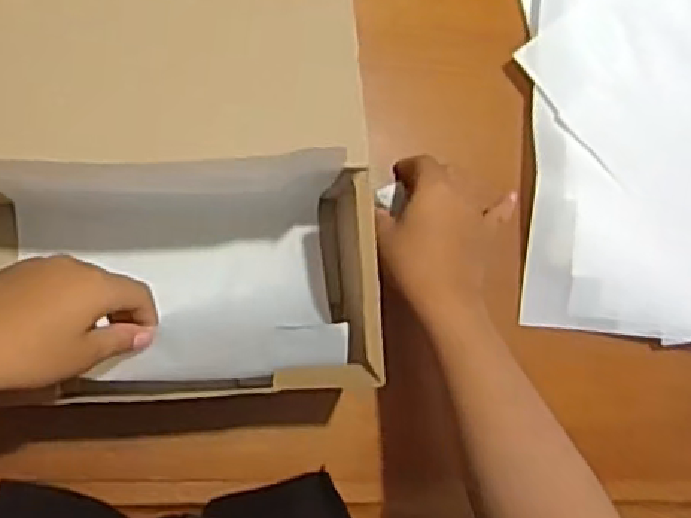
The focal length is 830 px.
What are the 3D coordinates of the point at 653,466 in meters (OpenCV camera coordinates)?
(0.240, 0.164, 0.687)

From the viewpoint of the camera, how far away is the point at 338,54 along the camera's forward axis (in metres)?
0.541

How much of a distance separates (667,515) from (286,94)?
1.494 feet

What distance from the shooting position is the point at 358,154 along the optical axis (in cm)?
52.5

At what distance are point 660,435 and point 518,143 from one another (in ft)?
0.836

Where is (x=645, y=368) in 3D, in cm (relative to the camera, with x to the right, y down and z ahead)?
(22.9, 8.5, 67.2)

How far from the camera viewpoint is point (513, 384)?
489 millimetres

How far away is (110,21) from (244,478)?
327mm

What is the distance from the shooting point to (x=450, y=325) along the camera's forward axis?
517 millimetres

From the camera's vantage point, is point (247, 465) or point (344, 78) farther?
point (247, 465)

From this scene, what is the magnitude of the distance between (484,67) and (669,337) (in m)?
0.246

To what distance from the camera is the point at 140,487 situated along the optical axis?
0.575 metres

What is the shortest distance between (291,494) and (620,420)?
296mm

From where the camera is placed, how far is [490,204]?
24.93 inches

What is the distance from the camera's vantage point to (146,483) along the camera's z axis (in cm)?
57.6

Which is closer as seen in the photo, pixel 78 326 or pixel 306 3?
pixel 78 326

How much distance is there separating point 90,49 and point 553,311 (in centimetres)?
38.3

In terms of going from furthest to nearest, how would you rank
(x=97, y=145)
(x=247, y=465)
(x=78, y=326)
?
(x=247, y=465), (x=97, y=145), (x=78, y=326)

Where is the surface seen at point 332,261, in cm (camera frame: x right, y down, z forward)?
(-1.0, 0.2, 60.7)

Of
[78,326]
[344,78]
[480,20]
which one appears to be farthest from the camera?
[480,20]

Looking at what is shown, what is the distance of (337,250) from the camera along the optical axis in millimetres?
607

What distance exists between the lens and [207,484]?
0.588 m
